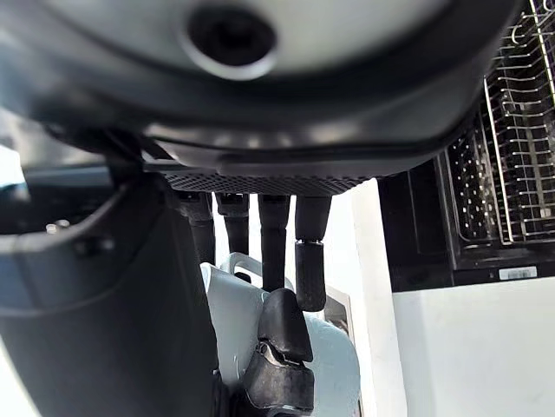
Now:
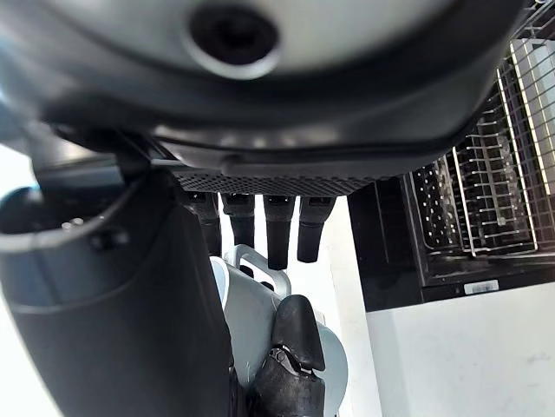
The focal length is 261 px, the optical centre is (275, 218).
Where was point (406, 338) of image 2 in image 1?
[434, 322]
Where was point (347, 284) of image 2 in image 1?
[374, 265]
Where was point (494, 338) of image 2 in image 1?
[530, 327]
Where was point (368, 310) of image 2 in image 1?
[395, 295]
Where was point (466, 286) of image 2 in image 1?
[501, 271]
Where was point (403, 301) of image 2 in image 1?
[432, 286]
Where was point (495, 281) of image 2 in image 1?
[533, 268]
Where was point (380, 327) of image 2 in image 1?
[407, 310]
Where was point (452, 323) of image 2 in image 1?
[484, 310]
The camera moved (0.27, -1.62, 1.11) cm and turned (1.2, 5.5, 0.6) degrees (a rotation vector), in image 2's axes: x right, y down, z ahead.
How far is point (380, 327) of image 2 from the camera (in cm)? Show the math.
Same point in image 1: (407, 310)
Lens distortion: small
Corrected for the turn = (407, 310) rotated by (-1.2, -5.5, -0.6) degrees = (379, 311)
Shift in y = 311 − 327 = -16 px
Pixels from centre = 311 − 218 = 93 px
Depth = (focal length × move down − pixels from centre × move ahead) ÷ shift = (261 × (-1.62) − 93 × 1.11) ÷ (-16) = (-422.82 − 103.23) ÷ (-16) = -526.05 ÷ (-16) = 32.9 cm
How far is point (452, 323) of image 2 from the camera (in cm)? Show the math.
Same point in image 1: (484, 310)
Lens distortion: small
Corrected for the turn = (484, 310) rotated by (-1.2, -5.5, -0.6) degrees = (448, 308)
Shift in y = 308 − 323 = -15 px
Pixels from centre = 308 − 218 = 90 px
Depth = (focal length × move down − pixels from centre × move ahead) ÷ shift = (261 × (-1.62) − 90 × 1.11) ÷ (-15) = (-422.82 − 99.9) ÷ (-15) = -522.72 ÷ (-15) = 34.8 cm
